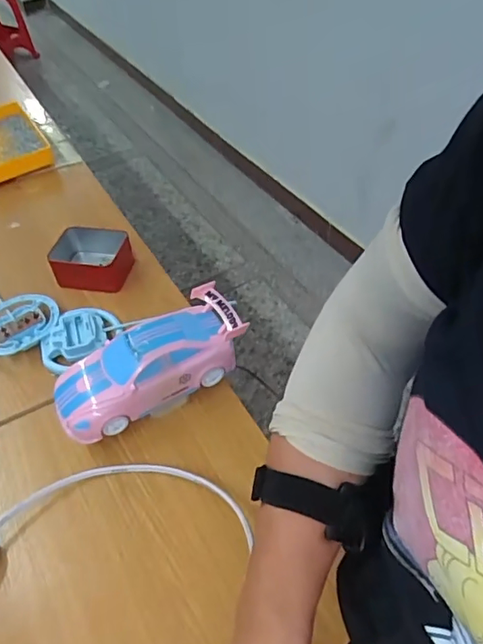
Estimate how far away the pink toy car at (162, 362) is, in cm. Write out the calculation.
Opposite edges: (59, 422), (239, 316)
Actual span ~ 21.8 cm
Span in the image = sqrt((239 - 59)**2 + (422 - 316)**2) = 209 px
Focal length ~ 520 px
Depth = focal length * actual span / span in the image = 520 * 21.8 / 209 = 54.2 cm
